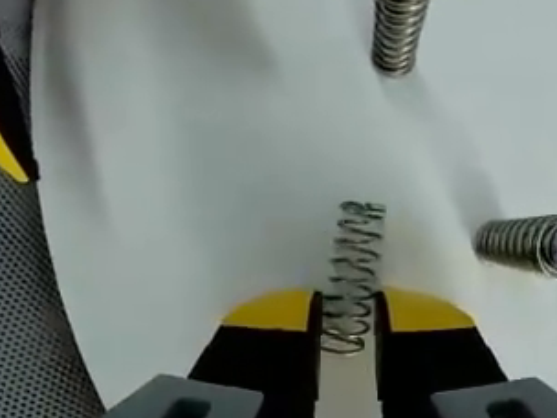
Identify the one closer to the camera: the point at (435, 15) or the point at (50, 367).
point at (435, 15)
Which one's further back, the point at (110, 241) or the point at (338, 314)?
point at (110, 241)
From the point at (110, 241), how far is the point at (176, 219), in millimeters? Just the number.
33
Please report the distance between the lens and the point at (176, 219). In millimeters, please. Just the number.
145
How far away does the point at (251, 4) sit from the point where this was shot, in millimeters? Just the number.
145
